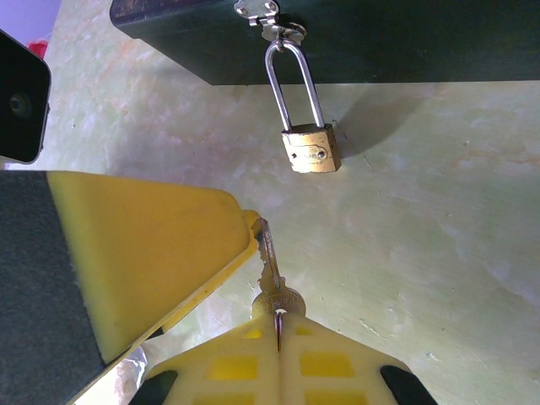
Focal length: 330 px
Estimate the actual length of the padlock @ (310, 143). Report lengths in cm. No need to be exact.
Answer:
I'd say 7 centimetres.
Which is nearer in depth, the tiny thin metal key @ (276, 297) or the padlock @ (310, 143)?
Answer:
Should be the tiny thin metal key.
